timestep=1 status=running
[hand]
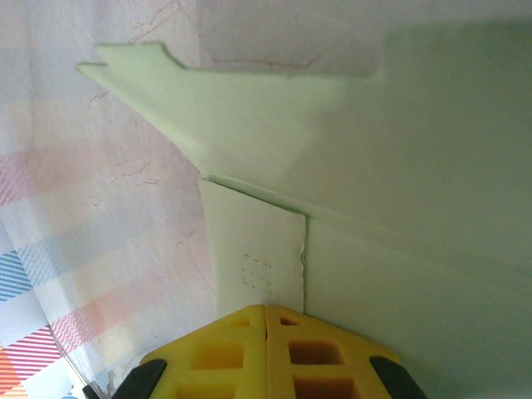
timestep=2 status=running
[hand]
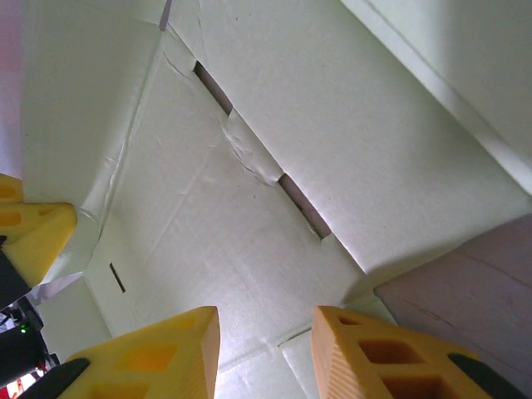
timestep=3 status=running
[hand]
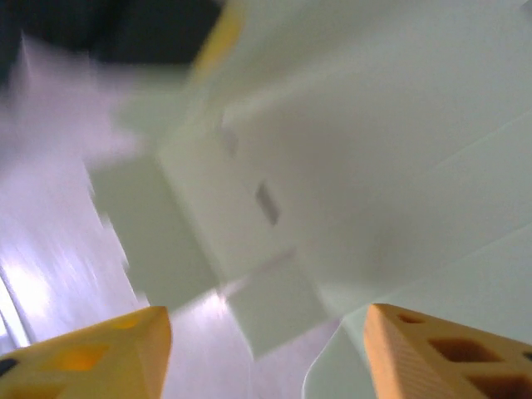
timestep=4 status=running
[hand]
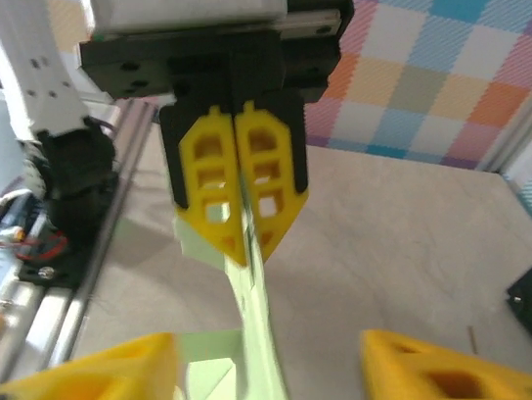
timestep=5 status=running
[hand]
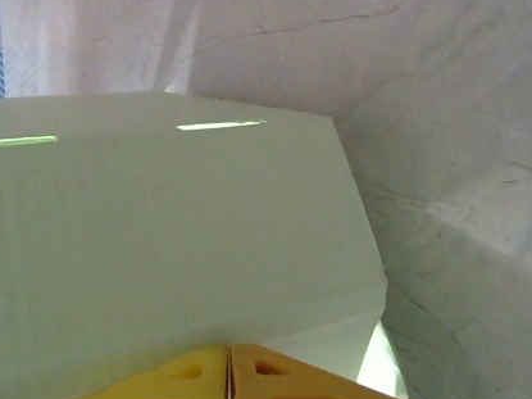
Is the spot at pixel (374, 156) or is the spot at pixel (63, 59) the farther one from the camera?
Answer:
The spot at pixel (63, 59)
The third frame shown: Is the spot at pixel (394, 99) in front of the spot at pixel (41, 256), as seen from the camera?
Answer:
Yes
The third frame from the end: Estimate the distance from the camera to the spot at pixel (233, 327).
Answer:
18.1 cm
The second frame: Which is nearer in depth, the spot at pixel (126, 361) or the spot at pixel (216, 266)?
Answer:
The spot at pixel (126, 361)
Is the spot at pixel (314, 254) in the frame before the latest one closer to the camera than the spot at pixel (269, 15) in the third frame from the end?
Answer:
No
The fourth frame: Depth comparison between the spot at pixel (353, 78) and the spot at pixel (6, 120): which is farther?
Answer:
The spot at pixel (353, 78)
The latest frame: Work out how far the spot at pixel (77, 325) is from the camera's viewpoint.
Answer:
8.3 cm
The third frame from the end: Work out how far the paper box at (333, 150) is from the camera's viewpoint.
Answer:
16.9 cm
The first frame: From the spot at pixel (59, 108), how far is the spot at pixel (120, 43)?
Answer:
8.3 cm
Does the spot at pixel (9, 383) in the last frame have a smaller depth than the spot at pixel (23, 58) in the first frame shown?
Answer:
Yes
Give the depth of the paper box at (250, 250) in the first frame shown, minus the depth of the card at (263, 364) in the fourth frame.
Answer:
-4.6 cm
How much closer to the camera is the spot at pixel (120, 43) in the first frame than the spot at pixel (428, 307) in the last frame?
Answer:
4.8 cm
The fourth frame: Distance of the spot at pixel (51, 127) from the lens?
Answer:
37.9 cm
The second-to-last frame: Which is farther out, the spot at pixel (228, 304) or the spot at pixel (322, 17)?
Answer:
The spot at pixel (228, 304)
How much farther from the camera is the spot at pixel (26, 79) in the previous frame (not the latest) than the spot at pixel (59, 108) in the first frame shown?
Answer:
19.7 cm
